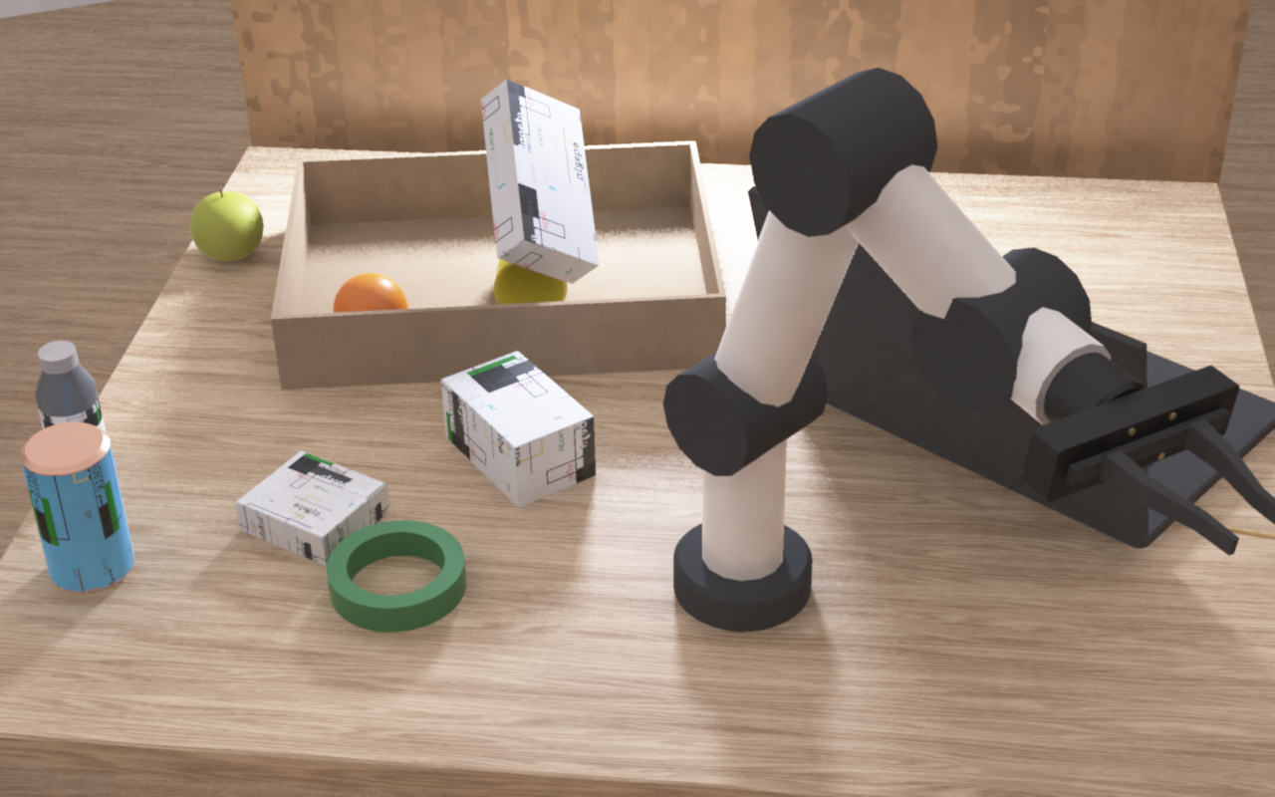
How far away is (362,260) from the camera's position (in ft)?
6.250

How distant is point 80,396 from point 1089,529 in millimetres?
824

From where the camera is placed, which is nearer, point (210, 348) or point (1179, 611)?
point (1179, 611)

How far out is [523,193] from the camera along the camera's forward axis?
68.00 inches

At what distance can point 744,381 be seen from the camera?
1.333 meters

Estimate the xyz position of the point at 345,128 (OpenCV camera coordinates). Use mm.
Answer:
(-325, -301, 2141)

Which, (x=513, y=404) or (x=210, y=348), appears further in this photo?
(x=210, y=348)

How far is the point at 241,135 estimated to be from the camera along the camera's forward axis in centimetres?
414.4

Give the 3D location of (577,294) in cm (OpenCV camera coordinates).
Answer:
(-5.8, -10.0, 184.6)

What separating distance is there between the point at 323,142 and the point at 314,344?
517mm

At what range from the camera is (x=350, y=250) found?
1.922 m

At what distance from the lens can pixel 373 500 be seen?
155.0 cm

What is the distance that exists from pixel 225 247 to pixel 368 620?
0.565 meters

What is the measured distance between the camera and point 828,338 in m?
1.621

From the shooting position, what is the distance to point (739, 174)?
2045 millimetres

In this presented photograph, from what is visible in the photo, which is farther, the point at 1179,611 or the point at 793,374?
the point at 1179,611

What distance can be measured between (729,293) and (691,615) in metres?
0.474

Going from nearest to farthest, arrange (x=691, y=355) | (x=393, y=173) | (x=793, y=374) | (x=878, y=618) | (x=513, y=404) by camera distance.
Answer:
(x=793, y=374) < (x=878, y=618) < (x=513, y=404) < (x=691, y=355) < (x=393, y=173)

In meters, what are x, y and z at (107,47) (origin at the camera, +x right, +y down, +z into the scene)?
(-1.249, -0.827, 4.534)

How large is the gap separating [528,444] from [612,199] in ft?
1.609

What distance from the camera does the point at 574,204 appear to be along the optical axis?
177.1 cm

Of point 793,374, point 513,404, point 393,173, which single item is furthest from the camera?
point 393,173

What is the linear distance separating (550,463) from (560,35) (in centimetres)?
64.7
